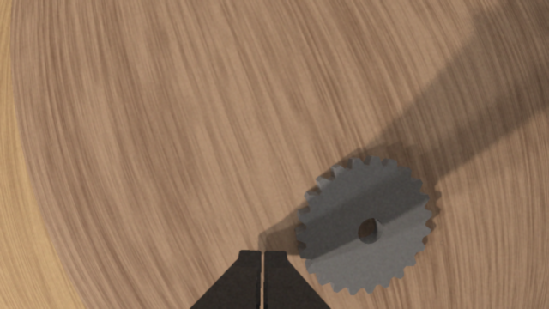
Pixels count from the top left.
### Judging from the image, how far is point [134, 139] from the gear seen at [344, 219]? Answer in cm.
The estimated distance from the gear seen at [344, 219] to point [134, 139] is 9.0 cm.

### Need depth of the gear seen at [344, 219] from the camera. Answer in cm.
Along the camera's viewing axis, the gear seen at [344, 219] is 9.6 cm out.

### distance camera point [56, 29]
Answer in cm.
Judging by eye, point [56, 29] is 9.8 cm from the camera.

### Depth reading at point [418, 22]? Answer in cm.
The estimated depth of point [418, 22] from the camera is 10.2 cm.

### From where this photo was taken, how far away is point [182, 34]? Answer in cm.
Judging by eye, point [182, 34] is 10.0 cm from the camera.

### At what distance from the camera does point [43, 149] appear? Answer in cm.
Relative to the camera, point [43, 149] sits at a depth of 10.0 cm.

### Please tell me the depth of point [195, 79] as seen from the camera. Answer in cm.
Relative to the camera, point [195, 79] sits at a depth of 10.1 cm.

